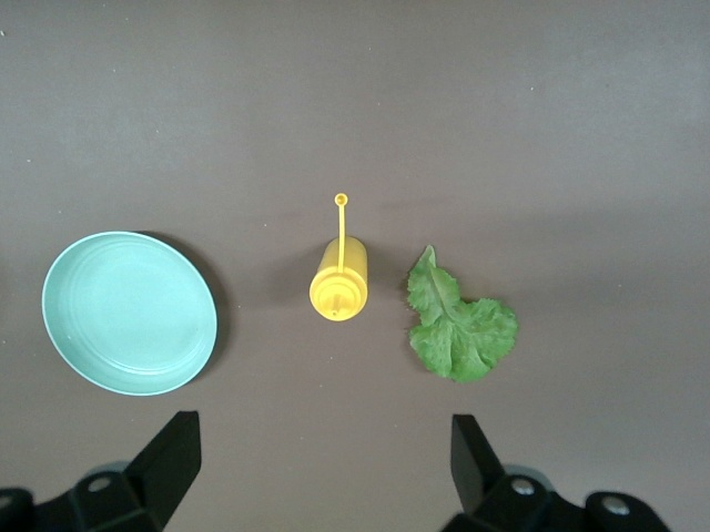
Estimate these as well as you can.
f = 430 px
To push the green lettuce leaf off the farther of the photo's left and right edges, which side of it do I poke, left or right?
Right
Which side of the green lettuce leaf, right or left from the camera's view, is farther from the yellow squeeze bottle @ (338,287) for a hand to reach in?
Right
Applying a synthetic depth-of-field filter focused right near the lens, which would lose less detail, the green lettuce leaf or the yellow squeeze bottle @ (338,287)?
The yellow squeeze bottle
